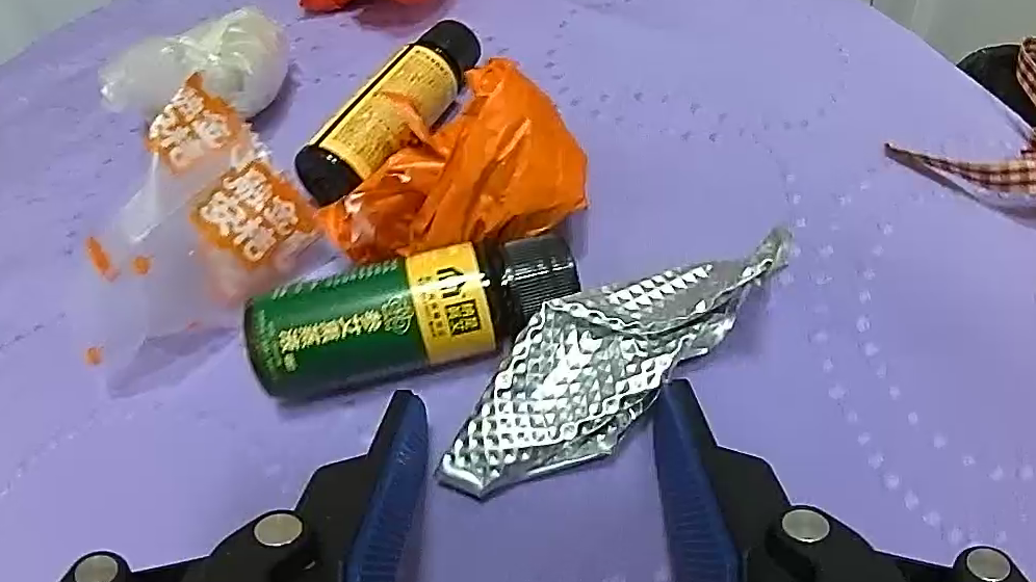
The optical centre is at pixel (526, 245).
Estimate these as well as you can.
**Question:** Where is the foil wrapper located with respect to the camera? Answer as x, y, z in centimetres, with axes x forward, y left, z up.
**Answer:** 12.3, -1.1, -2.1

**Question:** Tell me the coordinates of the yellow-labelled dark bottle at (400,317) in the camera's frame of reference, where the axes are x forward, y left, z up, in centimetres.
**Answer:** 12.3, 2.7, -1.4

